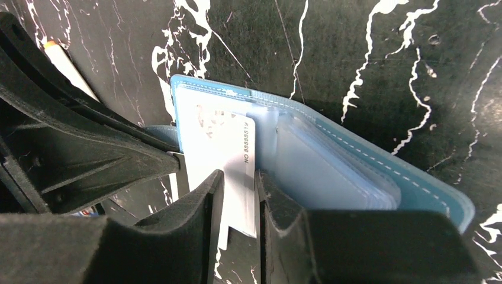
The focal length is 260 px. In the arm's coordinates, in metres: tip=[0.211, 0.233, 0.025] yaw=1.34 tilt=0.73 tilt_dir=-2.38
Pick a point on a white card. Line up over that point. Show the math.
White card: pixel (216, 131)
Going straight down, the gripper lands at: (240, 173)
Gap right in the picture ≈ -0.016 m
Gap up in the picture ≈ 0.023 m
Picture right, in the arm's axes = (cos(yaw), sin(yaw)) = (cos(1.34), sin(1.34)) = (0.229, 0.973)
Picture up, in the arm's axes = (-sin(yaw), cos(yaw)) = (-0.973, 0.229)
Move = gap right * picture right + gap up * picture up = -0.016 * (0.229, 0.973) + 0.023 * (-0.973, 0.229) = (-0.026, -0.010) m
Target = tip + move = (0.211, 0.233) + (-0.026, -0.010) = (0.185, 0.223) m
Distance to move = sqrt((-0.026)^2 + (-0.010)^2) = 0.028 m
Lined up to begin with (within 0.02 m)? 0.028 >= 0.02, so no
